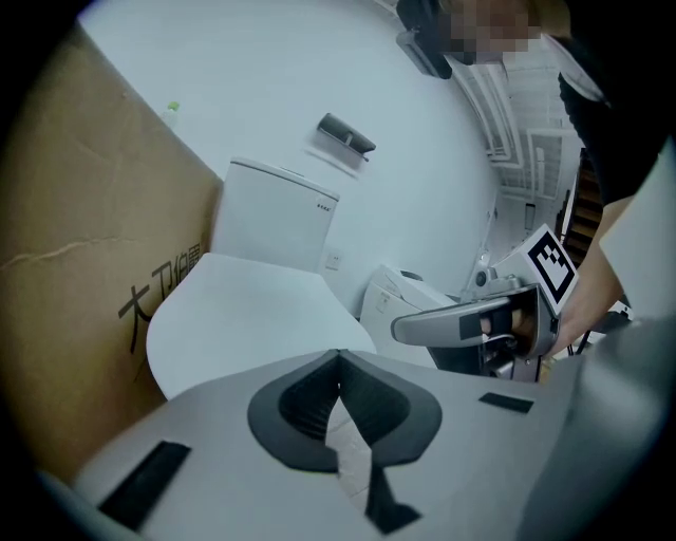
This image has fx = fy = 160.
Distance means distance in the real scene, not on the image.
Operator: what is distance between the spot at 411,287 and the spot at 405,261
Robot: 0.513 meters.
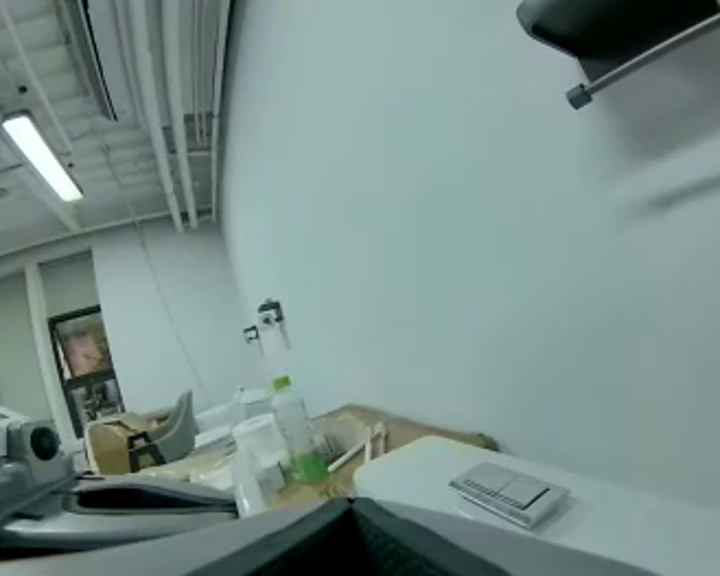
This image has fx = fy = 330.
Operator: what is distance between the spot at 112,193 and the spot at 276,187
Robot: 2.912 meters.
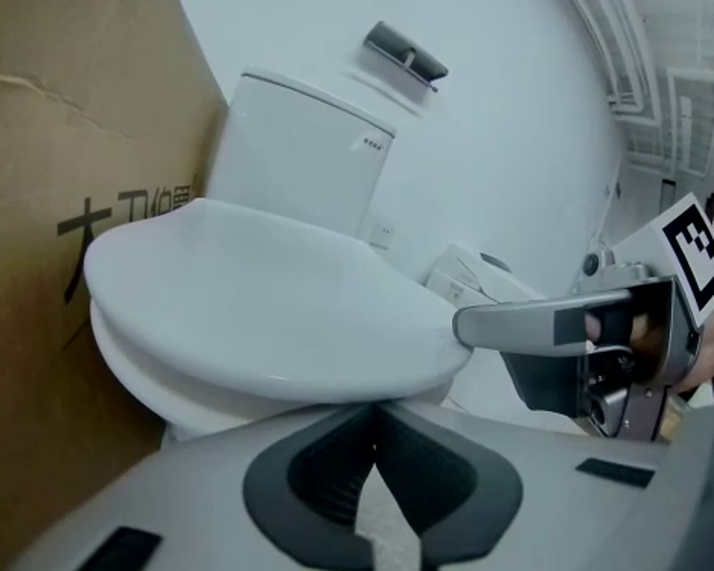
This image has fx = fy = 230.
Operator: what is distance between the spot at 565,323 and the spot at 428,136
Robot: 0.885 meters.
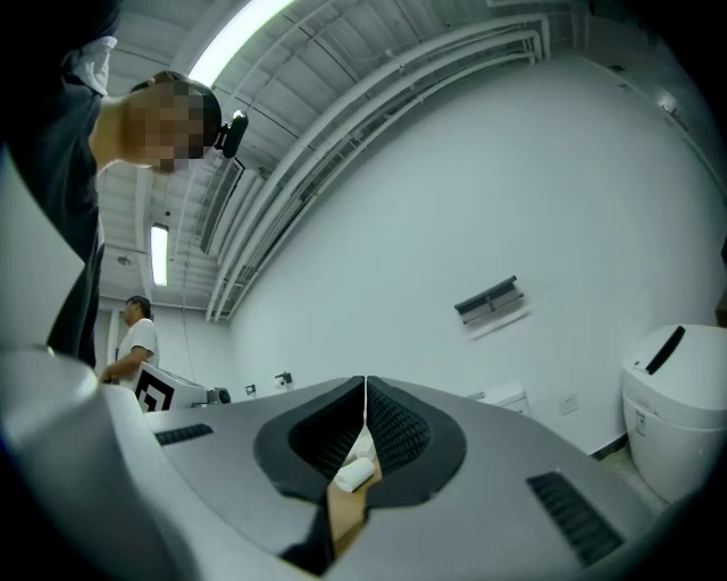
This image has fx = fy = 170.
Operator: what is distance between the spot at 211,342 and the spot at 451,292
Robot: 3.991 meters.
